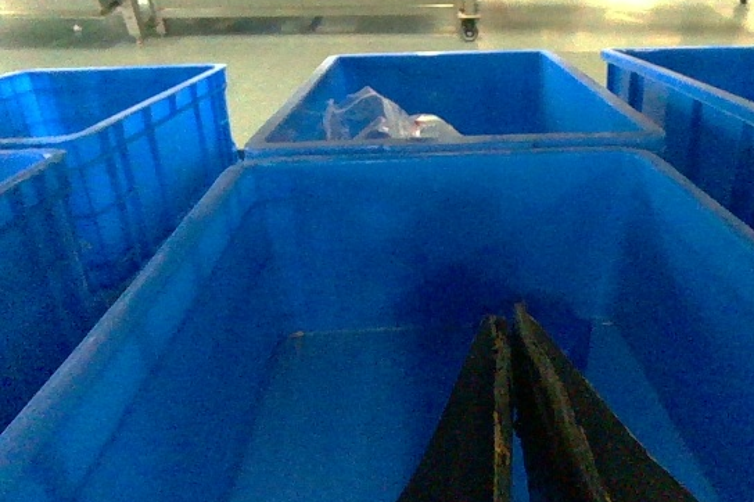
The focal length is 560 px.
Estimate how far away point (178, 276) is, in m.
0.281
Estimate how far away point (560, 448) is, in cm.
7.1
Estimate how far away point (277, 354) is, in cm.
44.7
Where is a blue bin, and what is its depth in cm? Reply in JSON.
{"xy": [537, 100], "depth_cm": 86.2}
